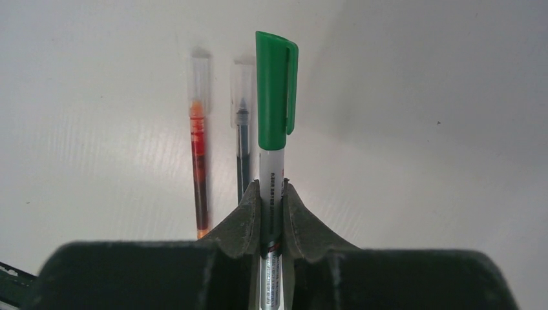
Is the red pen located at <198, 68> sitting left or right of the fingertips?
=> left
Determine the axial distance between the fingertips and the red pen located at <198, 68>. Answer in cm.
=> 8.5cm
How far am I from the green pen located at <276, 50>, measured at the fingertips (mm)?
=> 77mm
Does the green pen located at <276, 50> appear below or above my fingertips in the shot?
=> above
